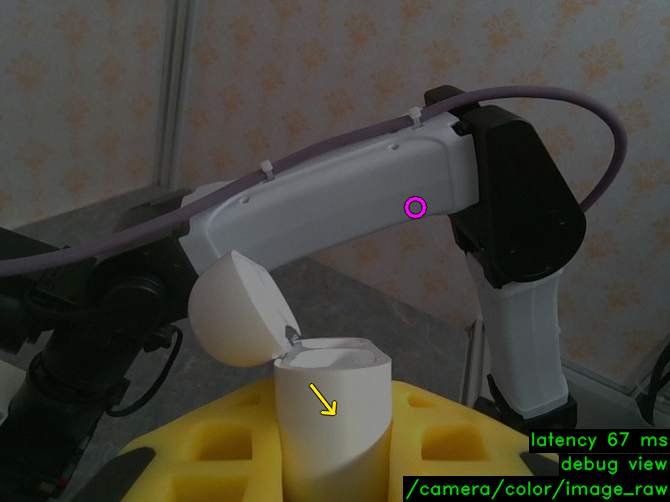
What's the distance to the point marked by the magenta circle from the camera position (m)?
0.251 m
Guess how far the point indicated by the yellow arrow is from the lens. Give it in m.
0.065 m
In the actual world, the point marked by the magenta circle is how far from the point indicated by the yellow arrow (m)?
0.201 m
